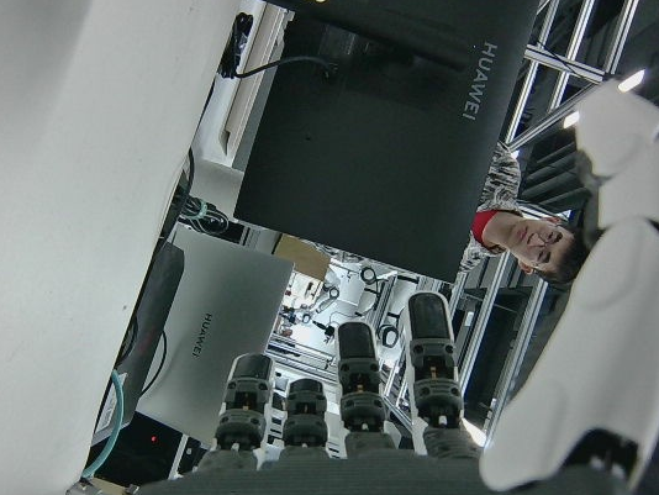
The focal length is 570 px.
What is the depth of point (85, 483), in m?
0.566
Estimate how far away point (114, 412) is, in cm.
71.2
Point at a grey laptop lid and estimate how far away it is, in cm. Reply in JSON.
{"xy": [217, 335], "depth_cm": 91.0}
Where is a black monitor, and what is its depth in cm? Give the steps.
Location: (409, 106)
Opposite edges: (274, 77), (497, 139)
Span in the image = sqrt((497 - 274)^2 + (139 - 77)^2) = 231 px
Physical span: about 30.9 cm
Depth = focal length * physical span / span in the image = 570 * 30.9 / 231 = 76.2 cm
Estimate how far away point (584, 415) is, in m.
0.069
